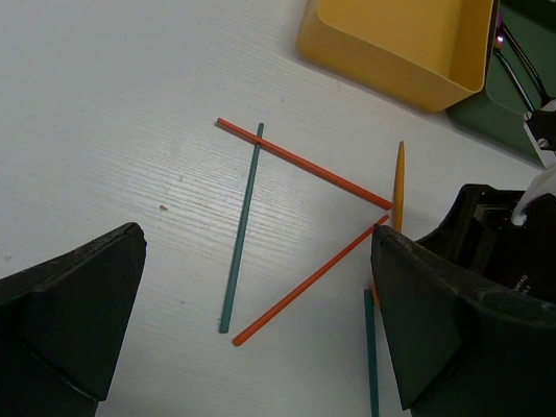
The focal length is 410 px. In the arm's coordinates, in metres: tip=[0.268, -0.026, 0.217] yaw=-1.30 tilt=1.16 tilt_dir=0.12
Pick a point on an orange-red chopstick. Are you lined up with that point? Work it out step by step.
Orange-red chopstick: at (240, 131)
Spot straight below the gripper: (187, 267)
Offset right in the picture: about 0.041 m
Offset up in the picture: about 0.121 m
Picture right, in the arm's axes = (cos(yaw), sin(yaw)) = (cos(-1.30), sin(-1.30)) = (0.267, -0.964)
Picture up, in the arm's axes = (-sin(yaw), cos(yaw)) = (0.964, 0.267)
Move = offset right * picture right + offset up * picture up = 0.041 * (0.267, -0.964) + 0.121 * (0.964, 0.267) = (0.128, -0.007) m
Target = tip + move = (0.268, -0.026) + (0.128, -0.007) = (0.396, -0.033) m
Length of the move = sqrt(0.128^2 + (-0.007)^2) = 0.128 m
Lined up (within 0.02 m)? 0.128 >= 0.02, so no
